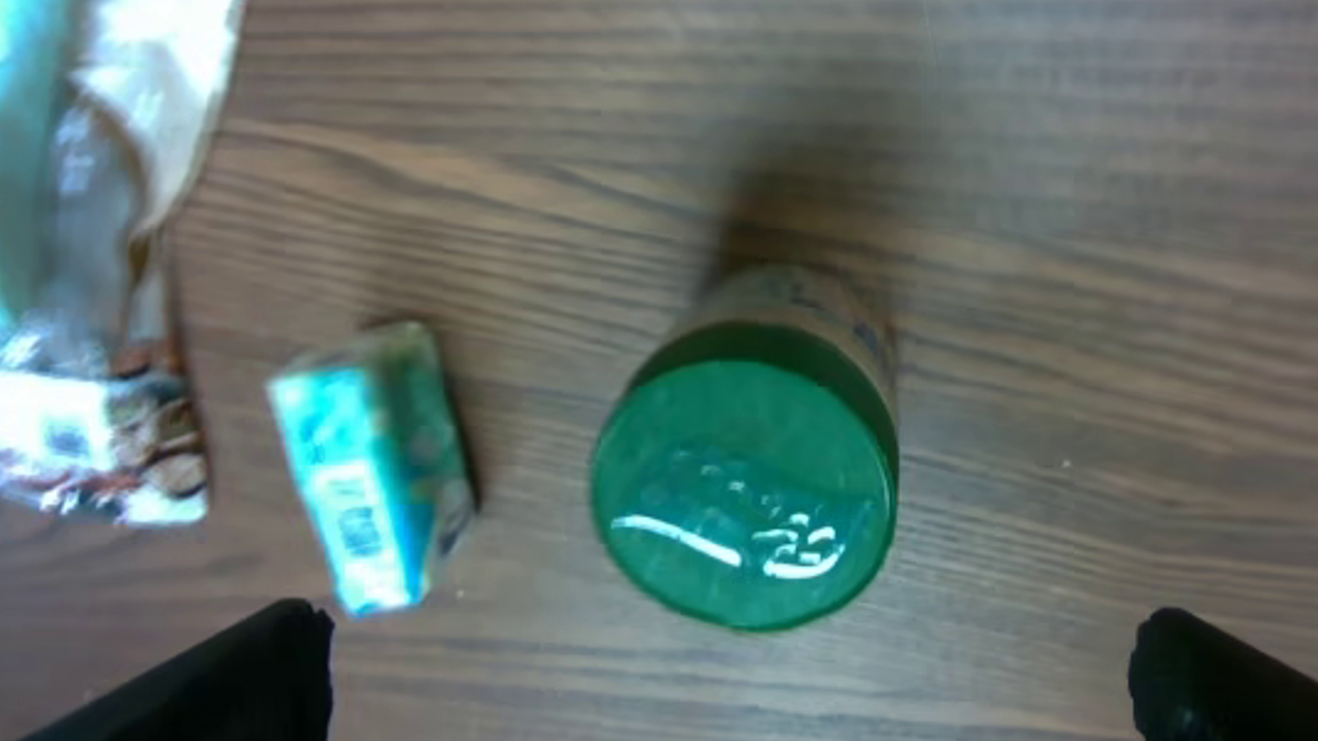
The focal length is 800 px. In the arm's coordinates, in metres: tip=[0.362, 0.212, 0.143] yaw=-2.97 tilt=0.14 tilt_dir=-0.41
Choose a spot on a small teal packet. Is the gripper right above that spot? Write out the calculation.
Small teal packet: pixel (360, 407)
Where the gripper would land: (794, 418)
Gap right in the picture ≈ -0.122 m
Gap up in the picture ≈ -0.024 m
Picture right, in the arm's axes = (cos(yaw), sin(yaw)) = (cos(-2.97), sin(-2.97)) = (-0.985, -0.171)
Picture up, in the arm's axes = (-sin(yaw), cos(yaw)) = (0.171, -0.985)
Move = gap right × picture right + gap up × picture up = -0.122 × (-0.985, -0.171) + (-0.024) × (0.171, -0.985) = (0.116, 0.045) m
Target = tip + move = (0.362, 0.212) + (0.116, 0.045) = (0.478, 0.257) m
Length of the move = √(0.116² + 0.045²) = 0.124 m
Lined up (within 0.02 m)? 0.124 ≥ 0.02, so no
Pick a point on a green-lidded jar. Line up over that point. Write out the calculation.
Green-lidded jar: pixel (745, 454)
Where the gripper would land: (794, 418)
Gap right in the picture ≈ -0.010 m
Gap up in the picture ≈ -0.008 m
Picture right, in the arm's axes = (cos(yaw), sin(yaw)) = (cos(-2.97), sin(-2.97)) = (-0.985, -0.171)
Picture up, in the arm's axes = (-sin(yaw), cos(yaw)) = (0.171, -0.985)
Move = gap right × picture right + gap up × picture up = -0.010 × (-0.985, -0.171) + (-0.008) × (0.171, -0.985) = (0.008, 0.010) m
Target = tip + move = (0.362, 0.212) + (0.008, 0.010) = (0.370, 0.222) m
Length of the move = √(0.008² + 0.010²) = 0.013 m
Lined up to begin with (within 0.02 m)? 0.013 < 0.02, so yes
